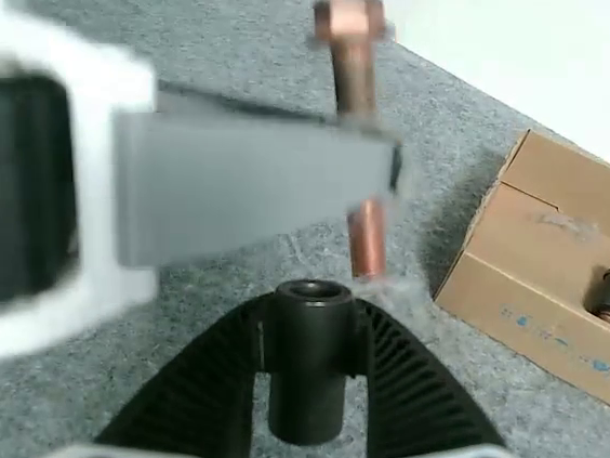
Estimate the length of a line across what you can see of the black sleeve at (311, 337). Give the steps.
Physical size ≈ 4.0 cm
Edge pixels: (311, 279), (311, 445)
Size in the image = 445 - 279 = 166 px
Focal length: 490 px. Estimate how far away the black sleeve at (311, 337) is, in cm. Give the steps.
Depth = focal length · physical size / size in the image = 490 · 4.0 / 166 = 11.8 cm
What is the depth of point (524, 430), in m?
0.25
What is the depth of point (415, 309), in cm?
28.9
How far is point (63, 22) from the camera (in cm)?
43.1
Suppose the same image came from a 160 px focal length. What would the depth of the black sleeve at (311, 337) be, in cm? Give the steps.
Depth = focal length · physical size / size in the image = 160 · 4.0 / 166 = 3.9 cm
